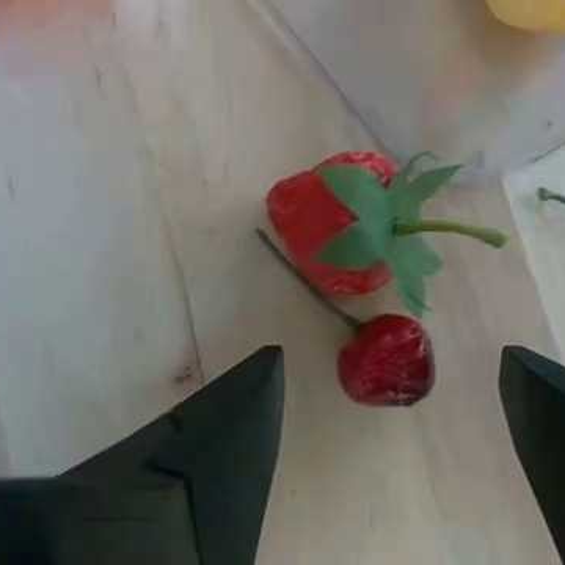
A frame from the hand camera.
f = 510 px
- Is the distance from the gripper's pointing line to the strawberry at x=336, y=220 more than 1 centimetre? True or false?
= true
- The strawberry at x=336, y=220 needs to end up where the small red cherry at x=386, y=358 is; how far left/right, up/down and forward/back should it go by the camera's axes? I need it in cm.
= right: 1.1, down: 2.9, forward: 0.8
